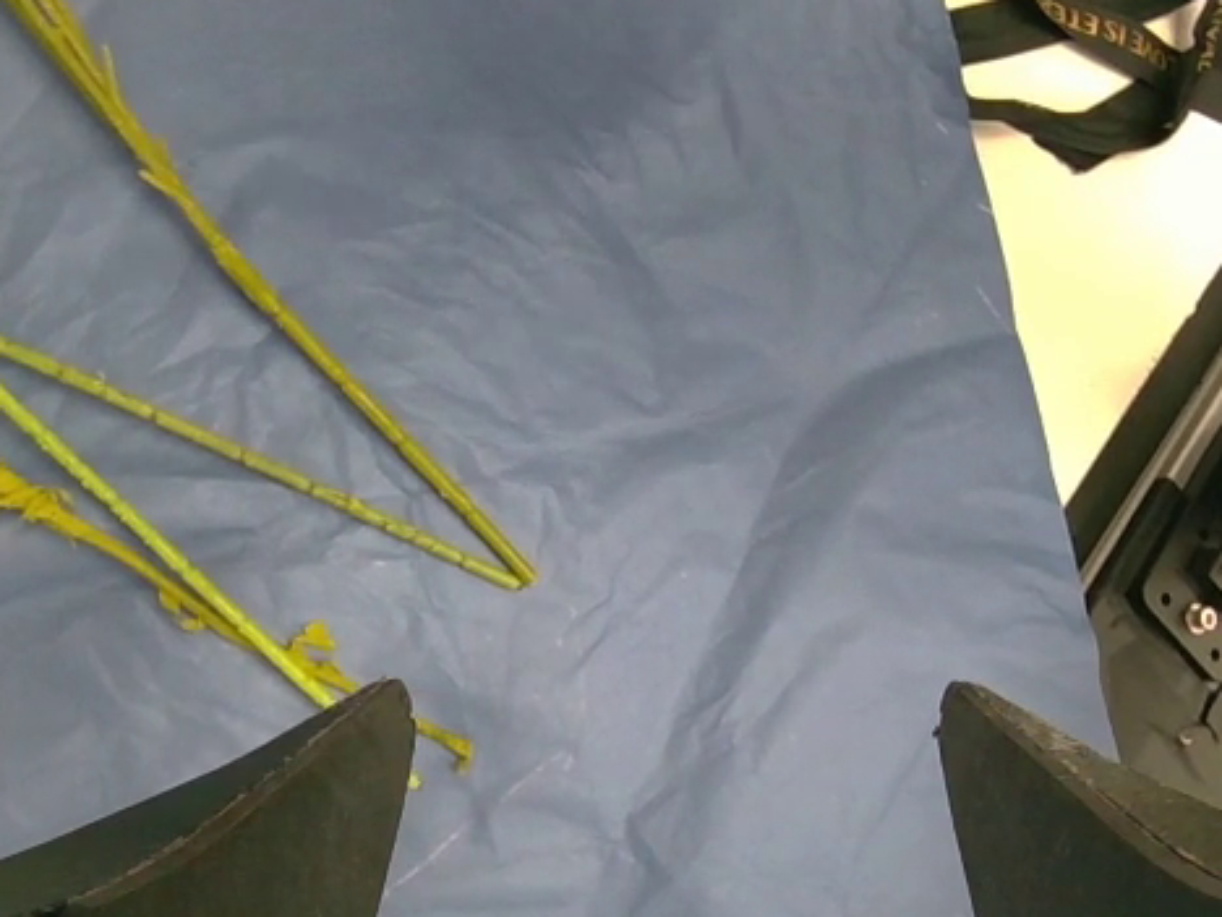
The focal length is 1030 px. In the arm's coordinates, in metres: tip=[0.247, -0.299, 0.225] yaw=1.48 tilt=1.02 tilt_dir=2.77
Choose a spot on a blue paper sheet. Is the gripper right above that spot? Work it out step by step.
Blue paper sheet: at (635, 218)
Where the gripper would land: (423, 682)
Gap right in the image: about 0.072 m
Gap up in the image: about 0.168 m
Image right, in the arm's axes = (cos(yaw), sin(yaw)) = (cos(1.48), sin(1.48)) = (0.091, 0.996)
Image up, in the arm's axes = (-sin(yaw), cos(yaw)) = (-0.996, 0.091)
Move = gap right * image right + gap up * image up = 0.072 * (0.091, 0.996) + 0.168 * (-0.996, 0.091) = (-0.161, 0.087) m
Target = tip + move = (0.247, -0.299) + (-0.161, 0.087) = (0.086, -0.212) m
Length of the move = sqrt((-0.161)^2 + 0.087^2) = 0.183 m
Lined up (within 0.02 m)? 0.183 >= 0.02, so no
